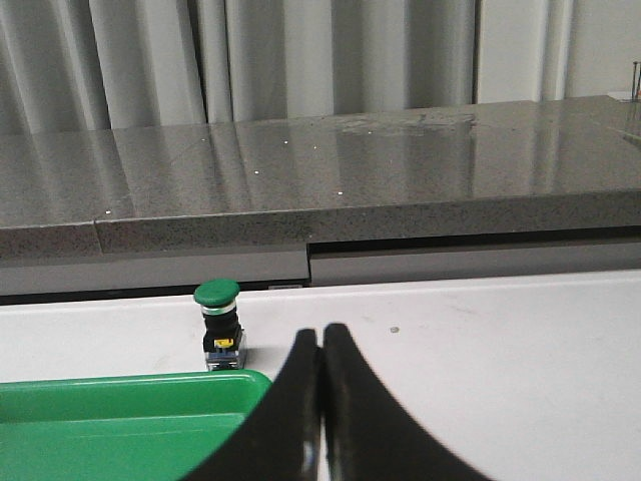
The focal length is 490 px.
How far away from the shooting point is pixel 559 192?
51.5 centimetres

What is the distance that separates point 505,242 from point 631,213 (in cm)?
12.4

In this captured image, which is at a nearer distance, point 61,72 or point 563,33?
point 563,33

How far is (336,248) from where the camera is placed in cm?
56.0

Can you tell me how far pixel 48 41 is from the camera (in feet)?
3.58

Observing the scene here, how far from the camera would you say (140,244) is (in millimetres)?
540

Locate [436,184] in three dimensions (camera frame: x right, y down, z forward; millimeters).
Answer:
(137, -51, 571)

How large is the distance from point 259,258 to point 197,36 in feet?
2.33

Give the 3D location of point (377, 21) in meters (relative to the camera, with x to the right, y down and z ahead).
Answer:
(0.127, -0.440, 1.053)

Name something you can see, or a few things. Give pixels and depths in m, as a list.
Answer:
- green button [218, 324]: 0.413 m

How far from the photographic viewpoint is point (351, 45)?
1072 millimetres

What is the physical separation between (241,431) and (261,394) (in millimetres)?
316

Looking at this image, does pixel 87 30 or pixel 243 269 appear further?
pixel 87 30

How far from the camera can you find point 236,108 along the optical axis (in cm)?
110.3

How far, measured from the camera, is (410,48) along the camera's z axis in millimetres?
1051

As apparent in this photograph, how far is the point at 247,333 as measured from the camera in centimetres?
49.1

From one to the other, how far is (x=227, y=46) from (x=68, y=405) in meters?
0.85

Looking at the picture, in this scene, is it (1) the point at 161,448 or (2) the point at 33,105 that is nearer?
(1) the point at 161,448
